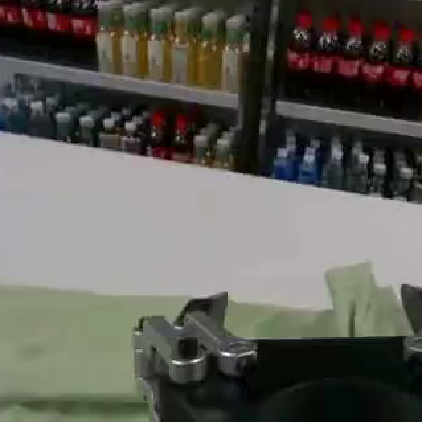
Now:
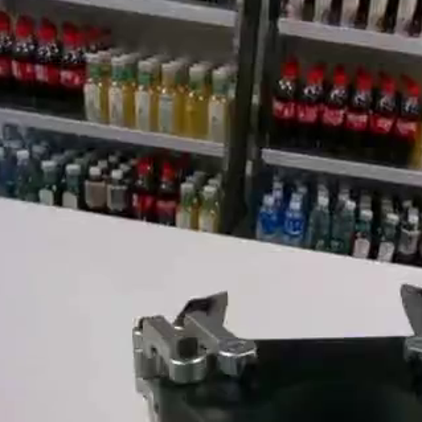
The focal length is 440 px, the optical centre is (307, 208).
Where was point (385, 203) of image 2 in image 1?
[398, 157]
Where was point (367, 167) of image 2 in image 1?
[382, 120]
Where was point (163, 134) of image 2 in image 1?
[176, 85]
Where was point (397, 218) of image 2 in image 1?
[410, 173]
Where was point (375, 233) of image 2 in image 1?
[387, 187]
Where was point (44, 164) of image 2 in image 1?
[57, 116]
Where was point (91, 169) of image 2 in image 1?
[105, 121]
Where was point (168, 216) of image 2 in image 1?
hidden
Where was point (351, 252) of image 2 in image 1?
hidden
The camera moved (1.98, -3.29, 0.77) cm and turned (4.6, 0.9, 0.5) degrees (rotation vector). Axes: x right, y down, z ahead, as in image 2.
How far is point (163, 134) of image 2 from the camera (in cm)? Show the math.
Same point in image 1: (176, 85)
Lens distortion: small
Corrected for the turn = (176, 85) rotated by (-4.6, -0.9, -0.5) degrees = (170, 123)
Shift in y = 123 − 134 = -11 px
Pixels from centre = 123 − 208 = -85 px
Depth = (focal length × move down − pixels from centre × move ahead) / shift = (440 × (-3.29) − (-85) × 0.77) / (-11) = (-1447.6 − (-65.45)) / (-11) = -1382.15 / (-11) = 125.7 cm
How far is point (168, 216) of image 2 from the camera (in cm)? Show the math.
Same point in image 1: hidden, so can't triangulate
Estimated depth ≈ 135.7 cm
